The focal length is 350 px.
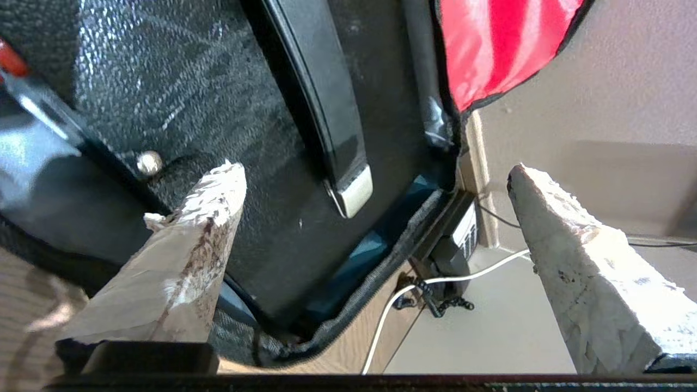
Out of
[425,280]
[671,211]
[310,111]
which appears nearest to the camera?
[310,111]

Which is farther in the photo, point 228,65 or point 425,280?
point 425,280

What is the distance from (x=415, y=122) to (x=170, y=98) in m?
0.165

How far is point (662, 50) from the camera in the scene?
284 millimetres

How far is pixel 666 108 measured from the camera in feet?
1.039

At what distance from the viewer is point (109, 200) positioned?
0.122 meters

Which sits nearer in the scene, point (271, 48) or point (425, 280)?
point (271, 48)

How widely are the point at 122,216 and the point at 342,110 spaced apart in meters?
0.102

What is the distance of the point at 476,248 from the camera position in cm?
78.6

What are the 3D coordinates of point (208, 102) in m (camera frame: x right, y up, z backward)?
(-0.055, 0.037, -0.133)

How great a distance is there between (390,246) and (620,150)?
311 millimetres

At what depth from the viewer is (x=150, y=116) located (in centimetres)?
12.1

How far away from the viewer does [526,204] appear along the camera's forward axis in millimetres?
106

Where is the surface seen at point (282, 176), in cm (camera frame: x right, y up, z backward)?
(-3.4, 1.1, -17.0)

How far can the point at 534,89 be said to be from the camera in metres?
0.385

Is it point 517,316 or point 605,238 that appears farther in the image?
point 517,316

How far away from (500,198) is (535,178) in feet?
1.742

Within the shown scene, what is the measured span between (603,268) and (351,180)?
135mm

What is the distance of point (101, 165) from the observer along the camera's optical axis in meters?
0.116

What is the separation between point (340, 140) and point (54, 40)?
112 mm

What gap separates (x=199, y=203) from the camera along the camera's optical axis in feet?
0.310

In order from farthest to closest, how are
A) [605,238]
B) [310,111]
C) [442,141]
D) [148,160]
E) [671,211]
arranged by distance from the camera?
[671,211]
[442,141]
[310,111]
[148,160]
[605,238]

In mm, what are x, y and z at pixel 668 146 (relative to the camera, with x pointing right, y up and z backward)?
(313, 52, -345)
